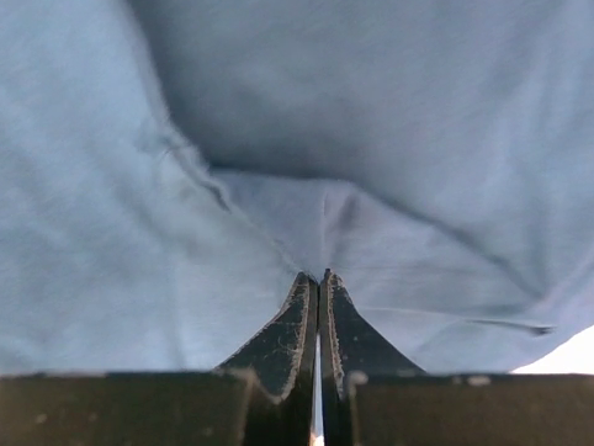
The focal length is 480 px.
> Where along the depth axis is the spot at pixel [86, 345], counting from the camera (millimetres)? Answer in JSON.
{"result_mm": 186}
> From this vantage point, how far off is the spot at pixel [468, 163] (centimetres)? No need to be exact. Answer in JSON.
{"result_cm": 19}
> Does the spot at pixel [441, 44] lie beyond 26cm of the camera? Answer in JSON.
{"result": false}
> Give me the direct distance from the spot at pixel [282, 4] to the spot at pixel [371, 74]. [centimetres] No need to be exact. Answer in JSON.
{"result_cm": 4}
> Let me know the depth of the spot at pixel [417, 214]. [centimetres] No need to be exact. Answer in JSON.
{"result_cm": 20}
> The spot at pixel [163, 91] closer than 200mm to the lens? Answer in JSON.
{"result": true}
